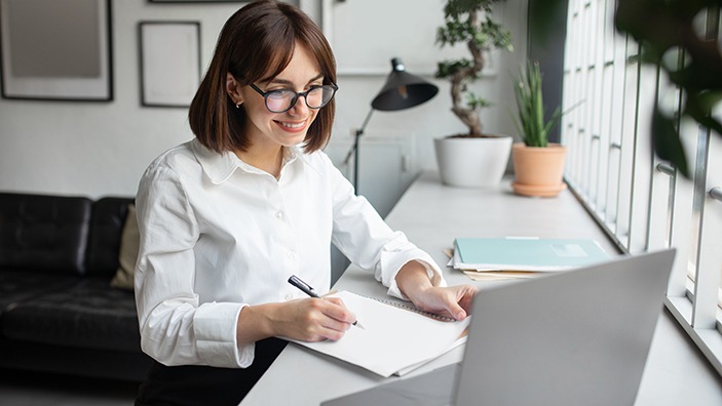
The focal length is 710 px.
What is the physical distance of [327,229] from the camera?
5.16 ft

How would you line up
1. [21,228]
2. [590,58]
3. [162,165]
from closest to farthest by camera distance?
[162,165]
[590,58]
[21,228]

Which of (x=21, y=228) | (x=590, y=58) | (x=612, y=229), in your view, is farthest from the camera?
(x=21, y=228)

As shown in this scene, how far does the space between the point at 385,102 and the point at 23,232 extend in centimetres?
207

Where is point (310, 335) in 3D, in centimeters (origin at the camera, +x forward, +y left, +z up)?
(113, 8, -21)

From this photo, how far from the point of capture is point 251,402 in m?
0.95

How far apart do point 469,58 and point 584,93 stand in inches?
24.1

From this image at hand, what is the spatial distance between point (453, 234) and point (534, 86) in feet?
3.08

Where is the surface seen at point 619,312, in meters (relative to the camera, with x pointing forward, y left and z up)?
(0.76, -0.28, -0.12)

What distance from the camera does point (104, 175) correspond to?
3896 mm

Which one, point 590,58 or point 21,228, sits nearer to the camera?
point 590,58

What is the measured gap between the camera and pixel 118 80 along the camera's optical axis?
376 cm

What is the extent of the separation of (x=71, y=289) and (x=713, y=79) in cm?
344

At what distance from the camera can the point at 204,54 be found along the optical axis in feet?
11.9

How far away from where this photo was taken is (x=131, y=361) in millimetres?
2980

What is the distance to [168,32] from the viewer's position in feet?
11.9

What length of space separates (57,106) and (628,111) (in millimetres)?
3053

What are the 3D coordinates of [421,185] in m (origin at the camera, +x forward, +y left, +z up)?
(3.04, -0.26, 0.08)

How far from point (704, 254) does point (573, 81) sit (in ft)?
6.73

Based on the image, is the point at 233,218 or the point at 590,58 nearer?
the point at 233,218

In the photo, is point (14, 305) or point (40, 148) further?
point (40, 148)

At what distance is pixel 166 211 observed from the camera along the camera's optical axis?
130 cm

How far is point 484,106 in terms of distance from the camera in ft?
9.87
